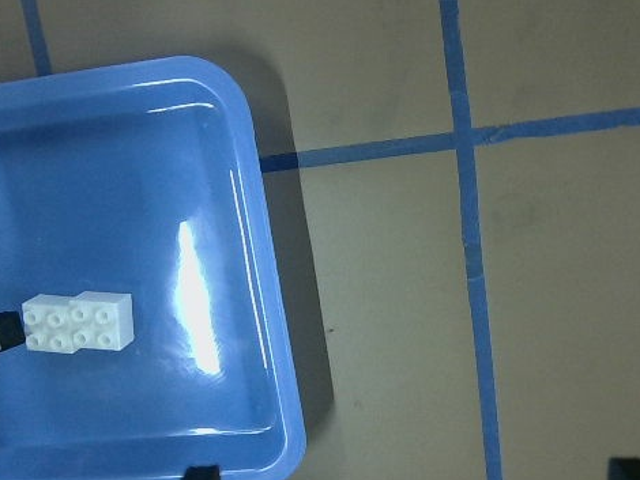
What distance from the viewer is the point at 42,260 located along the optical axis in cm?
42.6

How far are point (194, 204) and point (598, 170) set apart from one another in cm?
24.0

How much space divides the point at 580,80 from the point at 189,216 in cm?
24.3

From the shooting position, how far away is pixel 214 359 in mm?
419

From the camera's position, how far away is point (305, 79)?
0.368 m

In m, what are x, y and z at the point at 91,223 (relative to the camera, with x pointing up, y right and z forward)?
(0.010, -0.144, 0.413)

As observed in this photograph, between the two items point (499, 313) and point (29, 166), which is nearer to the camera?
point (499, 313)

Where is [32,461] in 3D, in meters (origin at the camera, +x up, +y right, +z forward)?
(-0.154, -0.199, 0.449)

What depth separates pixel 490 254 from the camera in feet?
1.219

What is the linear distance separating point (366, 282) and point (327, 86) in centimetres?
12.0

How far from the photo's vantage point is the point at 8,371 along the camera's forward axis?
45.0 cm

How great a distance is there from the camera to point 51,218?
0.418 metres

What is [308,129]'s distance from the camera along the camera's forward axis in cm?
37.5

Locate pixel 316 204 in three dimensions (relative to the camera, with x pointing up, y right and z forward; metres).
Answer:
(0.021, -0.002, 0.384)

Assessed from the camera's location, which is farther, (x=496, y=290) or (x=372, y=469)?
(x=372, y=469)

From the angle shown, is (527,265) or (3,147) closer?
(527,265)

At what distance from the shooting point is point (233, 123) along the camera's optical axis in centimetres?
35.2

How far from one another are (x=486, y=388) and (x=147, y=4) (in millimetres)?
308

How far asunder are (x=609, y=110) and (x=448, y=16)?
0.338ft

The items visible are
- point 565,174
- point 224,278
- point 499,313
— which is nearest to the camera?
point 565,174

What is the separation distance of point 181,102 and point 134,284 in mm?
122

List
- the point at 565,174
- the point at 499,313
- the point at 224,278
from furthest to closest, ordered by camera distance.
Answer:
1. the point at 224,278
2. the point at 499,313
3. the point at 565,174

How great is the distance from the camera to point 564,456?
392 millimetres
